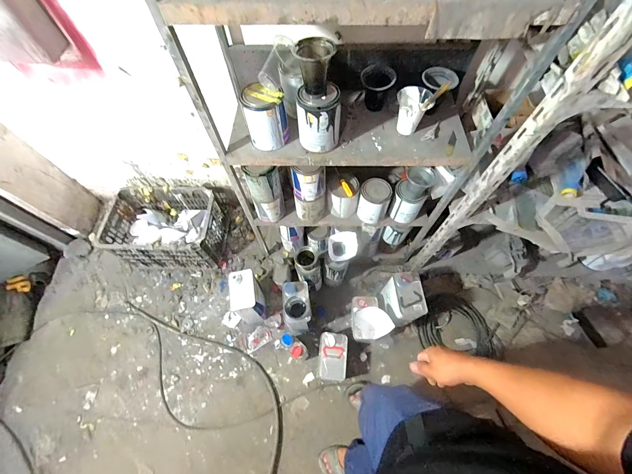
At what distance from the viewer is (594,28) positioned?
1.467 ft

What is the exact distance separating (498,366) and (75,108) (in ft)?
5.20

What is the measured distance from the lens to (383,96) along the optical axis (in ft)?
2.62

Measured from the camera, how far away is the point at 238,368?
4.079 ft

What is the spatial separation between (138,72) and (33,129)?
0.78 metres

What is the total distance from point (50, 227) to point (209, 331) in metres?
1.02

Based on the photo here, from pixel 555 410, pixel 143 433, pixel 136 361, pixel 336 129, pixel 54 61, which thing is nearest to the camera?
pixel 555 410

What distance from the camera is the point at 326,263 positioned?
48.10 inches

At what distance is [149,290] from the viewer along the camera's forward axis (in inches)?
56.13

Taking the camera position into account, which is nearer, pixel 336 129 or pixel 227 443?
pixel 336 129

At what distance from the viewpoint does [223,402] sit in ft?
3.88

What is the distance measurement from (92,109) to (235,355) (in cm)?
119.4

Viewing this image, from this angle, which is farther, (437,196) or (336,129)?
(437,196)

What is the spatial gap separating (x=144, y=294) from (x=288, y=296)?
83.3 centimetres

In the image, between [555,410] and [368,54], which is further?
[368,54]

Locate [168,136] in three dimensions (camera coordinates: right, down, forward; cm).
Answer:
(-64.4, -43.8, 119.0)

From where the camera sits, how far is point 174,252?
4.179ft

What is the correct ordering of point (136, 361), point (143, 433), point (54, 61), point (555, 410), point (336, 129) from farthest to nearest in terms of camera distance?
point (136, 361), point (143, 433), point (54, 61), point (336, 129), point (555, 410)

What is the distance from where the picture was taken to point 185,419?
1.15 m

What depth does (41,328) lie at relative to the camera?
4.472 ft

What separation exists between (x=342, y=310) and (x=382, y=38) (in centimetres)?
110.5

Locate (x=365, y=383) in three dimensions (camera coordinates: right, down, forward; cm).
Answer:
(22.0, 65.5, 122.2)

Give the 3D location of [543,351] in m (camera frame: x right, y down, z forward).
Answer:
(1.065, 0.535, 1.274)
